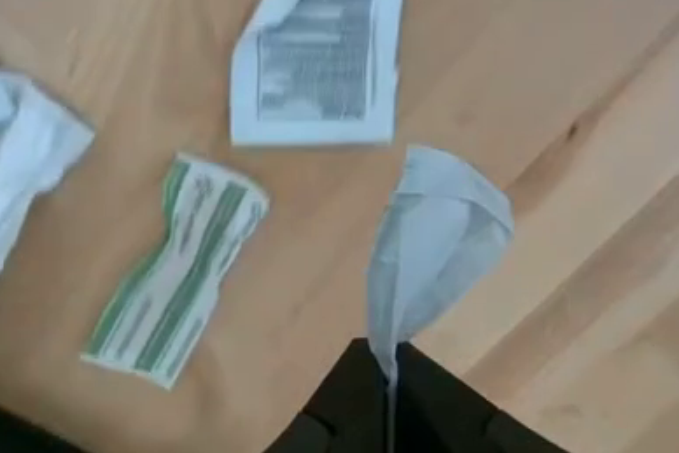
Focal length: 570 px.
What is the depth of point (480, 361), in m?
0.23
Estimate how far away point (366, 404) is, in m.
0.08
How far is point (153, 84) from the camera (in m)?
0.17
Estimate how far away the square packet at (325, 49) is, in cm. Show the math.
Real size: about 4.8 cm
Opposite edges: (237, 47), (396, 51)
Apparent size = sqrt((396 - 237)^2 + (51 - 47)^2) = 159 px
Distance from the camera = focal length * real size / apparent size = 570 * 4.8 / 159 = 17.2 cm
